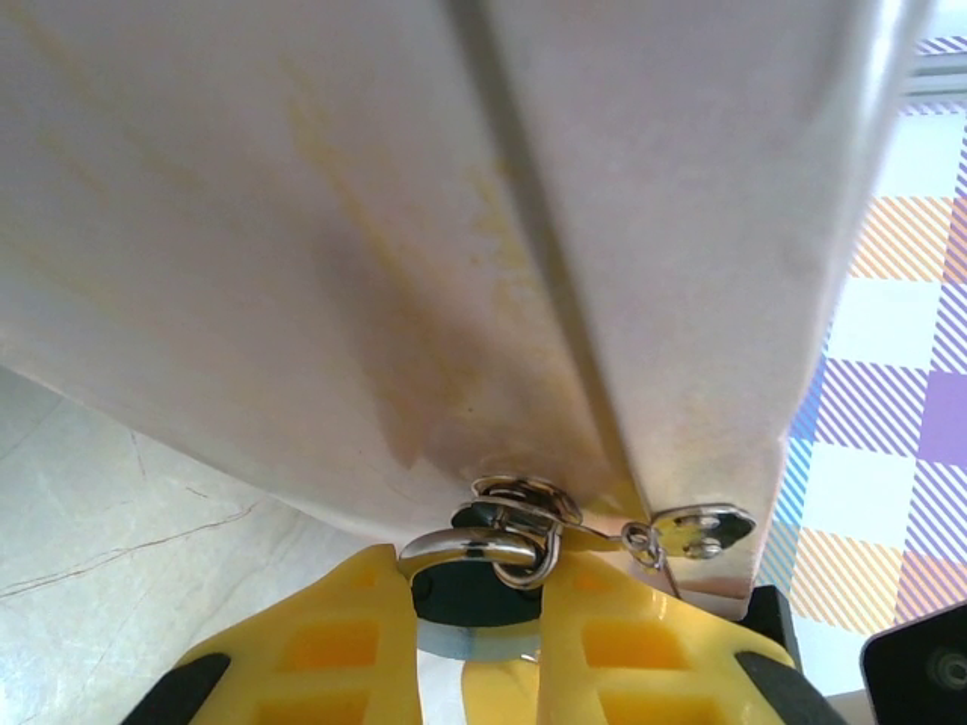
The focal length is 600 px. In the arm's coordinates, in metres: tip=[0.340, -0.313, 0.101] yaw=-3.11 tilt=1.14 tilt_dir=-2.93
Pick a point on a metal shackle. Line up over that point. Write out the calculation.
Metal shackle: at (481, 546)
Spot straight below the gripper: (138, 486)
Gap right in the image ≈ -0.012 m (as if seen from straight overhead; perspective puts the point's pixel right of the landing spot)
Gap up in the image ≈ 0.016 m (as if seen from straight overhead; perspective puts the point's pixel below the landing spot)
Image right, in the arm's axes = (cos(yaw), sin(yaw)) = (cos(-3.11), sin(-3.11)) = (-1.000, -0.032)
Image up, in the arm's axes = (-sin(yaw), cos(yaw)) = (0.032, -1.000)
Move = gap right × image right + gap up × image up = -0.012 × (-1.000, -0.032) + 0.016 × (0.032, -1.000) = (0.013, -0.016) m
Goal = tip + move = (0.340, -0.313) + (0.013, -0.016) = (0.353, -0.329) m
Distance to move = √(0.013² + (-0.016)²) = 0.021 m
Lined up already (within 0.02 m)? 0.021 ≥ 0.02, so no
